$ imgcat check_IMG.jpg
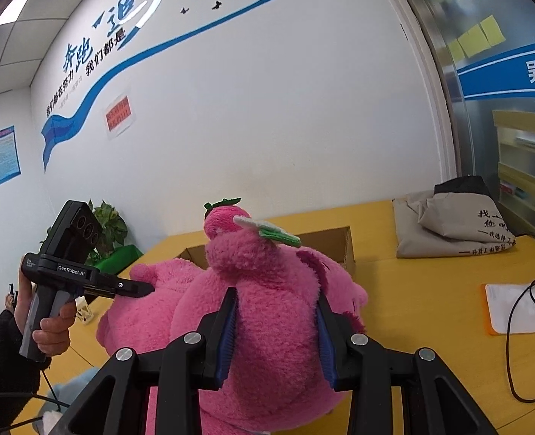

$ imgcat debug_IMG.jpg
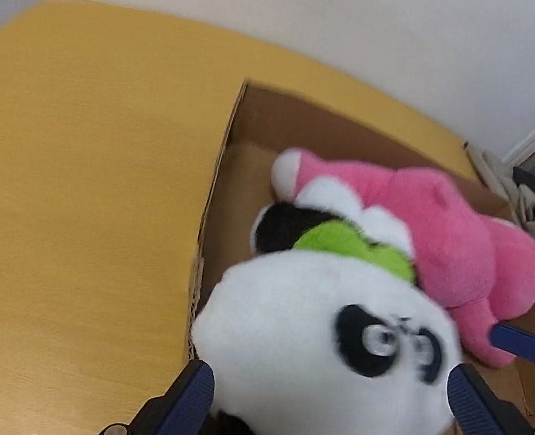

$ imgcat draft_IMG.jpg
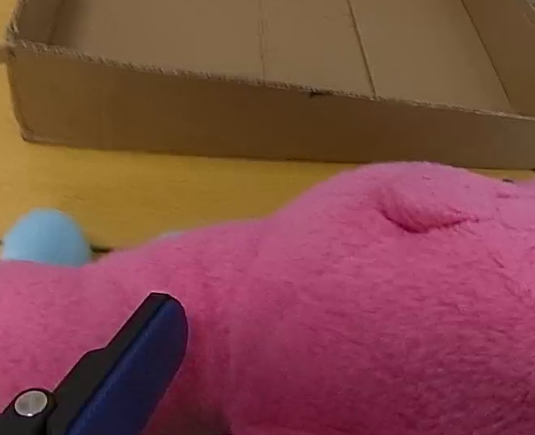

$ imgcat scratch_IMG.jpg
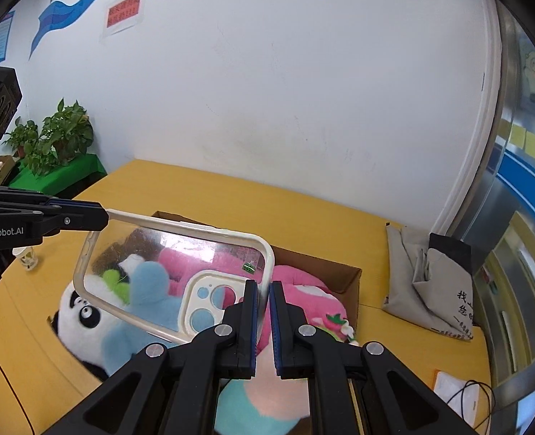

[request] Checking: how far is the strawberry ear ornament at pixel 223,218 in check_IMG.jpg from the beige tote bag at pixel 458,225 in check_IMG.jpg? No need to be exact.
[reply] Approximately 20 inches.
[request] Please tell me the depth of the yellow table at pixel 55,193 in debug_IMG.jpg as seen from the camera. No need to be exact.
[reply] Its depth is about 11 inches.
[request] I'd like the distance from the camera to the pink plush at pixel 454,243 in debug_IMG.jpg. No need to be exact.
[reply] It's about 11 inches away.
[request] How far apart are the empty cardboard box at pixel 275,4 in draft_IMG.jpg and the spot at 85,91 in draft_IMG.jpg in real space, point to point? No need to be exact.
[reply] Approximately 9 inches.
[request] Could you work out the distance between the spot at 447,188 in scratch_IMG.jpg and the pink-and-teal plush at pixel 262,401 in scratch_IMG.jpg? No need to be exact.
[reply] roughly 32 inches
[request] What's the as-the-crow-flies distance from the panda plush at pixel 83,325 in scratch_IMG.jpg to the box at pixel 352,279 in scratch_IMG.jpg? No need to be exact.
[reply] Best guess: 18 inches.
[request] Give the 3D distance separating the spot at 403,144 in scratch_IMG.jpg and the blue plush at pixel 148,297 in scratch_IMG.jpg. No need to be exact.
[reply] About 28 inches apart.
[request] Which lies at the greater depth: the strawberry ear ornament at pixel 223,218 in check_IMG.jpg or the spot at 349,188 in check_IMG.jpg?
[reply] It would be the spot at 349,188 in check_IMG.jpg.
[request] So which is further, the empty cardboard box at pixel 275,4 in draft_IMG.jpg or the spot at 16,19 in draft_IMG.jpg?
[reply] The empty cardboard box at pixel 275,4 in draft_IMG.jpg is farther.
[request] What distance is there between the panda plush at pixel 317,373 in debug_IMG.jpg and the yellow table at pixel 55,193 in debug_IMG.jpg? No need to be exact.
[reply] Best guess: 11 inches.
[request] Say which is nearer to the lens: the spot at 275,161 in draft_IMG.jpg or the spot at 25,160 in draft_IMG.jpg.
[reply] Pretty sure it's the spot at 25,160 in draft_IMG.jpg.
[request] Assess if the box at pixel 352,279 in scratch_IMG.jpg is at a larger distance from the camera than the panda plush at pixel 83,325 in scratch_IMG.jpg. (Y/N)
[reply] Y
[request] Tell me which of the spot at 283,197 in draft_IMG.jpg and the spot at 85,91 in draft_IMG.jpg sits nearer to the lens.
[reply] That would be the spot at 85,91 in draft_IMG.jpg.
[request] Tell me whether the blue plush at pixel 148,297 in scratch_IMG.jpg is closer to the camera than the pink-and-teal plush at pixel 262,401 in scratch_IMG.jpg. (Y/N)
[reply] Y
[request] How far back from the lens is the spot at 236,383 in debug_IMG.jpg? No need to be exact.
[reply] That's 5 inches.
